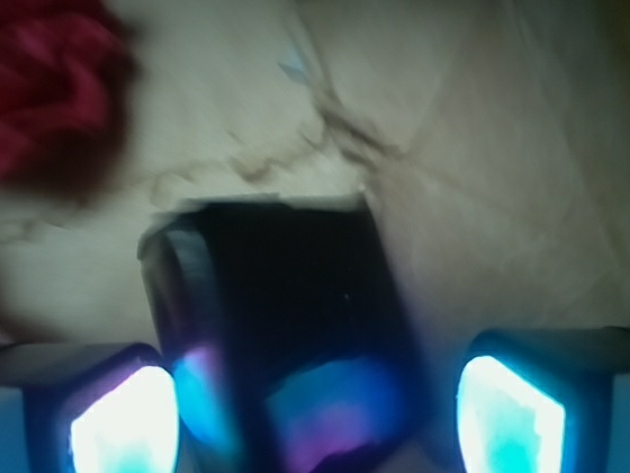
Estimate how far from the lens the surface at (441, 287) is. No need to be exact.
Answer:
86 mm
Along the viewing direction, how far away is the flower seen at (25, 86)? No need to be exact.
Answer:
67 mm
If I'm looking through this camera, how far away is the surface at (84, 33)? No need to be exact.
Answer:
76 mm
